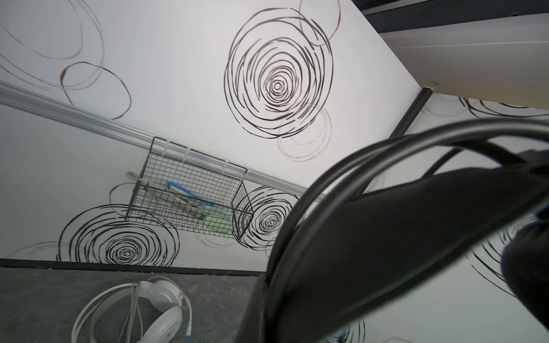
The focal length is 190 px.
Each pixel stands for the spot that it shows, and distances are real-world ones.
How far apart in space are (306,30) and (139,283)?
0.790 metres

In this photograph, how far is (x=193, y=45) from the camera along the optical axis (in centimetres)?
44.2

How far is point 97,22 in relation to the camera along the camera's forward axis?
0.378 metres

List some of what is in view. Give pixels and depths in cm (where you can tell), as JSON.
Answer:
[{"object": "black wire basket", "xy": [190, 196]}, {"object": "headband", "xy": [97, 315], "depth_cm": 47.5}]

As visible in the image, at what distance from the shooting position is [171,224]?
648mm

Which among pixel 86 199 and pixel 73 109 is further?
pixel 86 199

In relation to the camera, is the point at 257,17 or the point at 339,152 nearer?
the point at 257,17

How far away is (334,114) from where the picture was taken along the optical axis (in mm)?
649

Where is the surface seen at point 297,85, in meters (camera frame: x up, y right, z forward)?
(0.245, 0.072, 0.561)

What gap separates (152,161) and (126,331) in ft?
1.353

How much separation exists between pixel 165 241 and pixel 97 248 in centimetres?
18.2

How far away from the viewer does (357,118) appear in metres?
0.687

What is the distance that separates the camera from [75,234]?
0.552m

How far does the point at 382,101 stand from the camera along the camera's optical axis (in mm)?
688

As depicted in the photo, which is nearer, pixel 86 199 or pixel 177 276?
pixel 86 199

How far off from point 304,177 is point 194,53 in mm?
499

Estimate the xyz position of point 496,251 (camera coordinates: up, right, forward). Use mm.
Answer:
(-184, 576, 490)

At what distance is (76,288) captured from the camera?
0.507 meters
